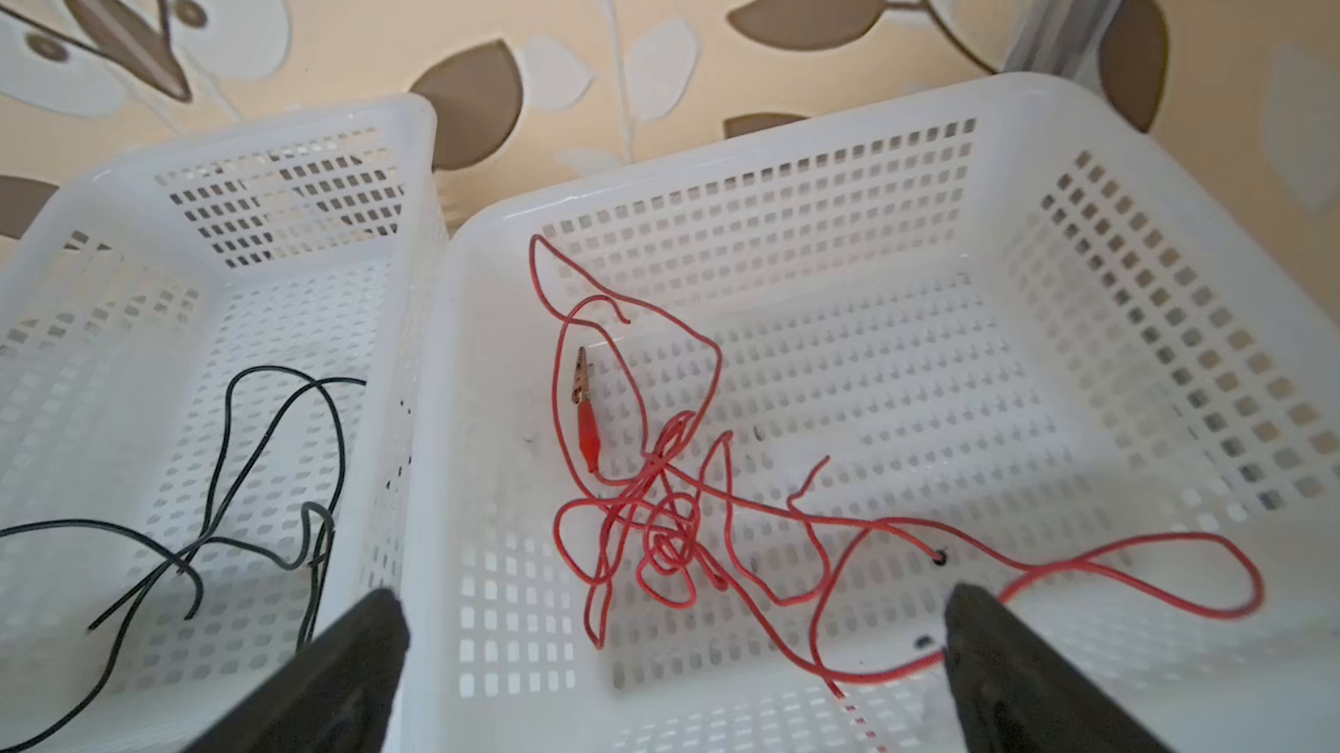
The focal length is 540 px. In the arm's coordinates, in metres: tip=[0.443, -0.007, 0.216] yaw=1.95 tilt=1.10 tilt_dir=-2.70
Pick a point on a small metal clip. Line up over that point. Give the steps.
Small metal clip: at (578, 388)
Where the gripper would land: (724, 687)
Offset right in the picture ~ -0.082 m
Offset up in the picture ~ 0.147 m
Picture right, in the arm's axes = (cos(yaw), sin(yaw)) = (cos(1.95), sin(1.95)) = (-0.370, 0.929)
Picture up, in the arm's axes = (-sin(yaw), cos(yaw)) = (-0.929, -0.370)
Move = offset right * picture right + offset up * picture up = -0.082 * (-0.370, 0.929) + 0.147 * (-0.929, -0.370) = (-0.106, -0.131) m
New position = tip + move = (0.443, -0.007) + (-0.106, -0.131) = (0.337, -0.138) m
Distance to move = sqrt((-0.106)**2 + (-0.131)**2) = 0.169 m
Lined up already (within 0.02 m)? 0.169 >= 0.02, so no
